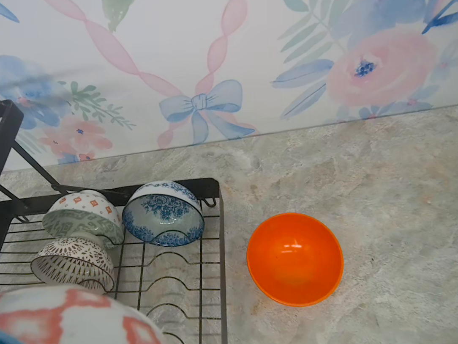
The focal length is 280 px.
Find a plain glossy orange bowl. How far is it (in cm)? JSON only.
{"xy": [293, 250], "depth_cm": 38.0}
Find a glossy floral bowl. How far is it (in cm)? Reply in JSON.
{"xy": [163, 218], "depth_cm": 45.7}
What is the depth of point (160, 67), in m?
0.437
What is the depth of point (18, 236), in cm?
54.4
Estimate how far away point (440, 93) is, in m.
0.452
